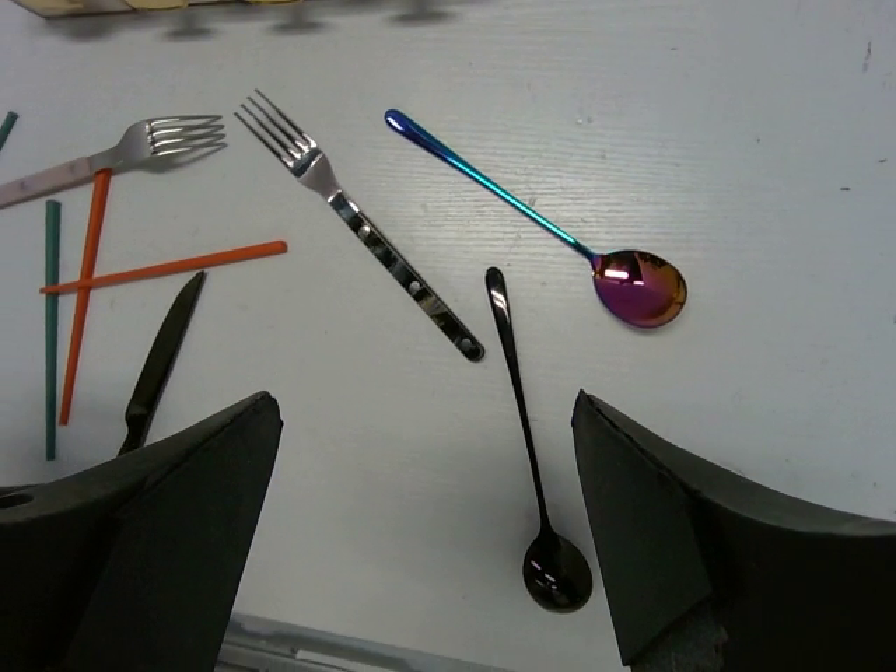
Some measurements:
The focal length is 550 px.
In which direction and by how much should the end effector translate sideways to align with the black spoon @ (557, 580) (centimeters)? 7.1 cm right.
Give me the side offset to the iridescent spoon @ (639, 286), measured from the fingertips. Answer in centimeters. 10.5 cm right.
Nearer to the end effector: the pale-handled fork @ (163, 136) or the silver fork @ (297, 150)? The silver fork.
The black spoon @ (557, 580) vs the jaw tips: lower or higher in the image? Lower.
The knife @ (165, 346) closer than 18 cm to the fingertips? No.
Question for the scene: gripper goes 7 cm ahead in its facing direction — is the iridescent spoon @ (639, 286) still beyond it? Yes.
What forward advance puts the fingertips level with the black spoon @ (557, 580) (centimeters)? 1.4 cm.
